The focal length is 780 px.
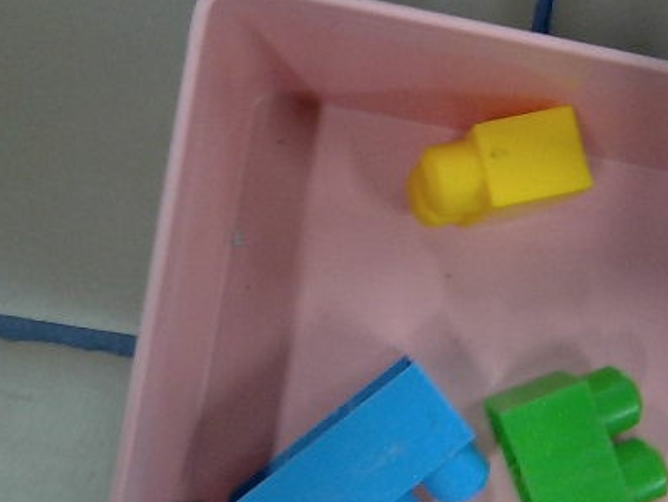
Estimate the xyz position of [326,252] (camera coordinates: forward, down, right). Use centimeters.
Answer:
(33.0, 0.1, -0.3)

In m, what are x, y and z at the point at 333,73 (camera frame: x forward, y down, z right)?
(0.293, -0.067, 0.000)

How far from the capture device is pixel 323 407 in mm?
328

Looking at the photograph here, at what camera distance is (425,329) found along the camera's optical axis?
1.082ft

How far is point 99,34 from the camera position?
335 mm

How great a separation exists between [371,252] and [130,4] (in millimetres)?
148

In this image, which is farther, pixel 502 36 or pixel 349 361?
pixel 349 361

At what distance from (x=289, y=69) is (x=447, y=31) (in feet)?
0.26

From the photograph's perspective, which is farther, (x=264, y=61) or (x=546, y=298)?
(x=546, y=298)

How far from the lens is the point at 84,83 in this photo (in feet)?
1.10

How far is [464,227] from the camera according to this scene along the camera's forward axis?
332 mm

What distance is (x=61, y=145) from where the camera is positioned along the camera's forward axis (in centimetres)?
33.3

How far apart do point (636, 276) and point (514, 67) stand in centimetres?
12.9

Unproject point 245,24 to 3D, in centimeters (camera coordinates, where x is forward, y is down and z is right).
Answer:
(25.2, -7.3, -2.8)

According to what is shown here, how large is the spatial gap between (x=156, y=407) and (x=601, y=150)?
208 mm

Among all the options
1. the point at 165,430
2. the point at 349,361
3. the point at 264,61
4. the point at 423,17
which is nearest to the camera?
the point at 423,17

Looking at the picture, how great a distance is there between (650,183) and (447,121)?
0.10 metres

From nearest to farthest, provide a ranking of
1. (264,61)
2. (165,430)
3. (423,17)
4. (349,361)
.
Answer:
(423,17) < (165,430) < (264,61) < (349,361)

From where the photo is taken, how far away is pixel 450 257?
33.1cm

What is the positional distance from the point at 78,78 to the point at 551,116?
0.643 ft

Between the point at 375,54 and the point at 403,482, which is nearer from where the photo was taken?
the point at 375,54

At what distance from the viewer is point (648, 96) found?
0.26m

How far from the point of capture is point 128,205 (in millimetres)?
332
